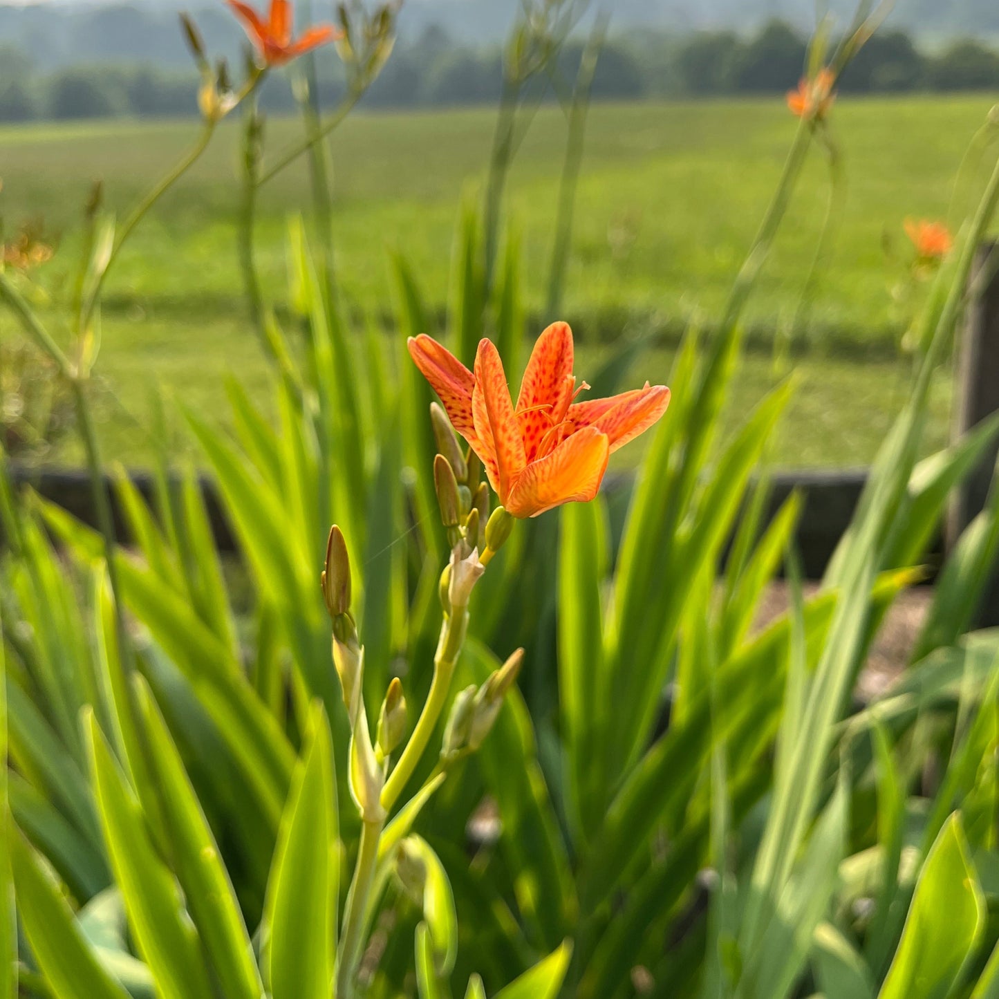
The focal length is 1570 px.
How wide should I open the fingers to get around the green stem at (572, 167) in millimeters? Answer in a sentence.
It measures about 7 mm.
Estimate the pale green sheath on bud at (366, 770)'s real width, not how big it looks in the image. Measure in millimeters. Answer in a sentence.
I'd say 7 mm.
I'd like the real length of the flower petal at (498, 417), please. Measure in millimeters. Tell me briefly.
Maybe 30 mm.
